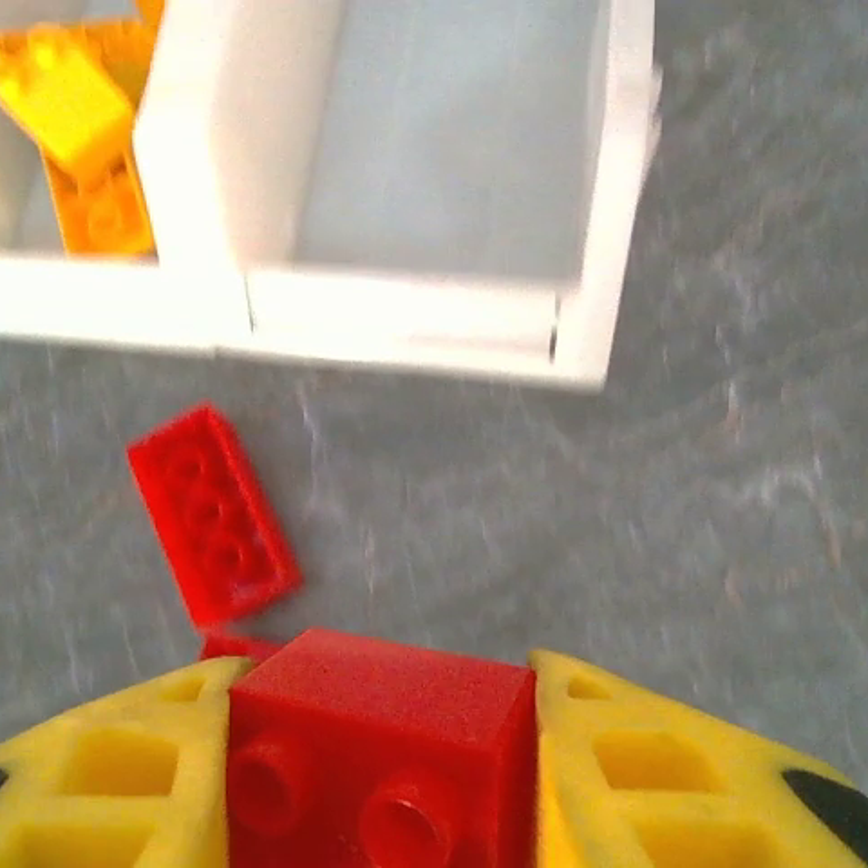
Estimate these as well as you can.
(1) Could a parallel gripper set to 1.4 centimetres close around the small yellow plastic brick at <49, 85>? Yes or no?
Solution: No.
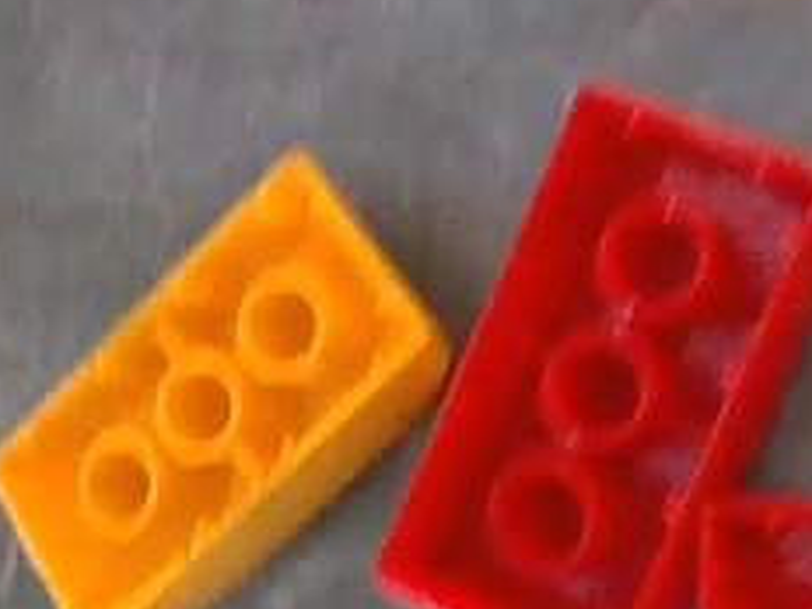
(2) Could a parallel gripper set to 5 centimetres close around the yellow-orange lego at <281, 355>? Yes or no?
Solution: Yes.
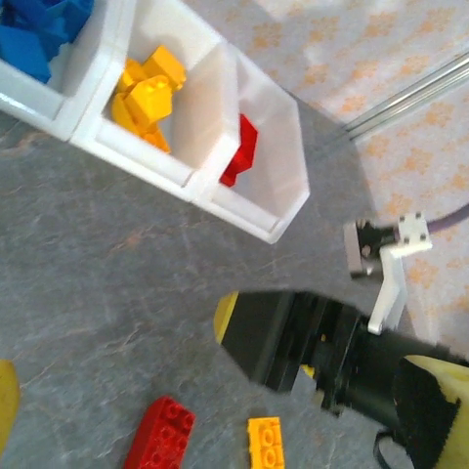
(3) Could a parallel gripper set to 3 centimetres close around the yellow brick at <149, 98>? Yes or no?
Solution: No.
